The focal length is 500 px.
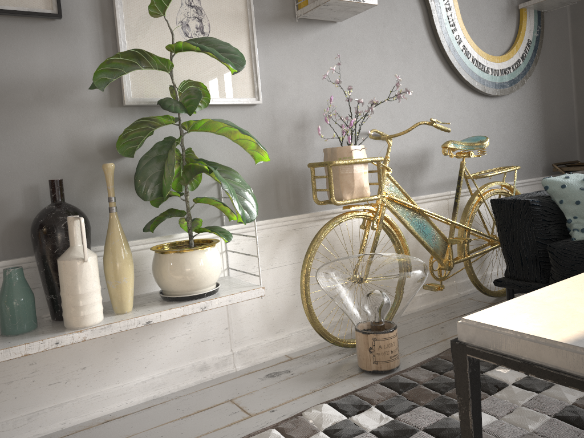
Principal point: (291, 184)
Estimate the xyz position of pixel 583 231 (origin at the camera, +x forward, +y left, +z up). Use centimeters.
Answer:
(210, -122, -19)

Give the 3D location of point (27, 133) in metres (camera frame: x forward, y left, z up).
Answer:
(1.69, 0.89, 0.17)

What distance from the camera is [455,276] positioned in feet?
9.37

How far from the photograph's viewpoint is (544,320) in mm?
879

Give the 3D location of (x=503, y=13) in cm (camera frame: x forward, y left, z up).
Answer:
(315, -132, 107)

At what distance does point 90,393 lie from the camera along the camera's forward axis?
1780mm

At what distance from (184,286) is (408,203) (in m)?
1.15

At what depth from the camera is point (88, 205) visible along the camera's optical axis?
1788mm

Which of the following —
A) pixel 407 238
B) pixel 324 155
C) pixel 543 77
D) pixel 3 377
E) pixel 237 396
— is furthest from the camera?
pixel 543 77

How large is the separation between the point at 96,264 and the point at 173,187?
1.62 ft

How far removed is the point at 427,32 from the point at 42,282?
7.36 feet

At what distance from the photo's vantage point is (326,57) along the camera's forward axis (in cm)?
238

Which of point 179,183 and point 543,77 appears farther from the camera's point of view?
point 543,77

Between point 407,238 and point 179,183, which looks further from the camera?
point 407,238

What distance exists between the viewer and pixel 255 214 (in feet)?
5.79

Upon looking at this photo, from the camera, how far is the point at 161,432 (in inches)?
63.9

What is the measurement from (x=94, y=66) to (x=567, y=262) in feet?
6.43

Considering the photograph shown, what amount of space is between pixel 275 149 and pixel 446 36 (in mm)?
1279

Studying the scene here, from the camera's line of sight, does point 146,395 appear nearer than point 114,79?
No

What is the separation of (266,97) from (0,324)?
130cm

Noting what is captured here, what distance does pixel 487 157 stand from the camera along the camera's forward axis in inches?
120

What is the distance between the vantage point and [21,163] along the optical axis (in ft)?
5.50

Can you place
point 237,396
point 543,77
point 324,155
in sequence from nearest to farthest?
point 237,396 → point 324,155 → point 543,77
